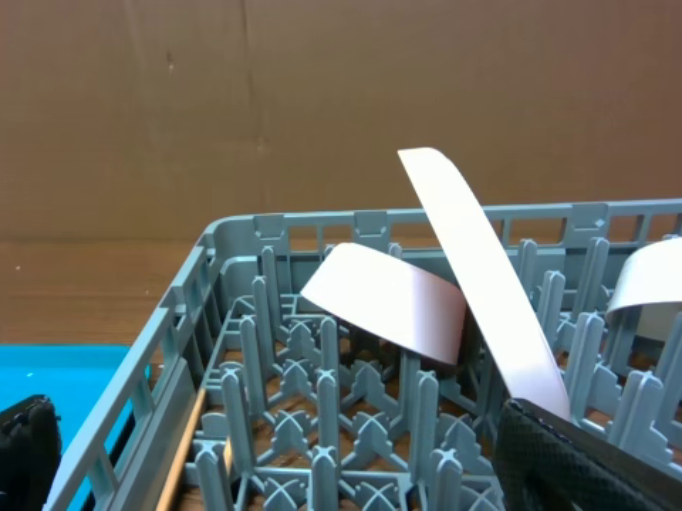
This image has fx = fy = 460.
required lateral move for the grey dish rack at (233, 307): left
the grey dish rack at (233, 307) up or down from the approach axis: down
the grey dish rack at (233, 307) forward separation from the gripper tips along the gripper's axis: 31.5 cm
